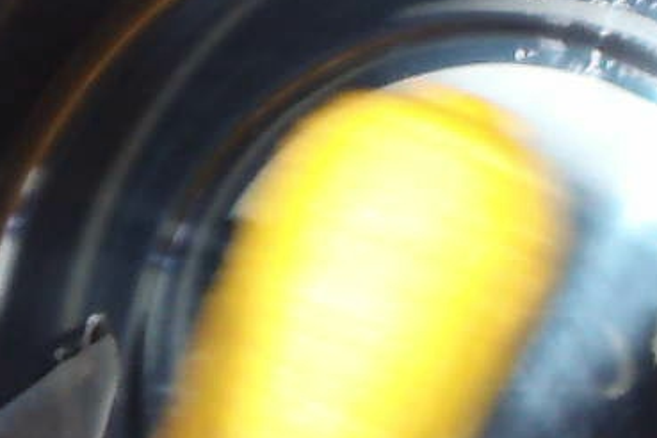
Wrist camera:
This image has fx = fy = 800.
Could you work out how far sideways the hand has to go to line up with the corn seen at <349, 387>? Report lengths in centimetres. 0.7cm left
